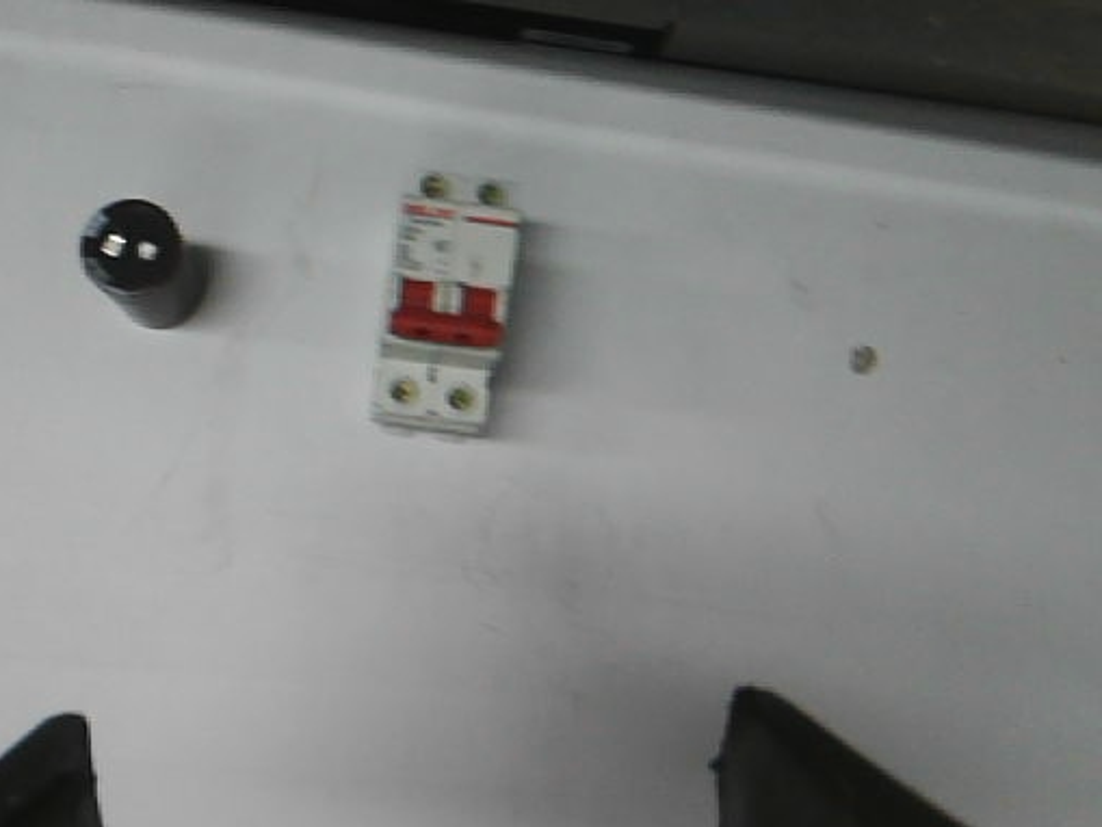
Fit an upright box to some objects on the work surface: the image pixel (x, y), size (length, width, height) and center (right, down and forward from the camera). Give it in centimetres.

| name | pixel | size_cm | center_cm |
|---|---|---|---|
| white circuit breaker | [442, 340] | [8.5, 3.5, 7.3] | [-3.4, -3.6, 33.7] |
| black cylinder | [130, 250] | [3.3, 2.9, 4.8] | [-12.9, -4.4, 33.4] |

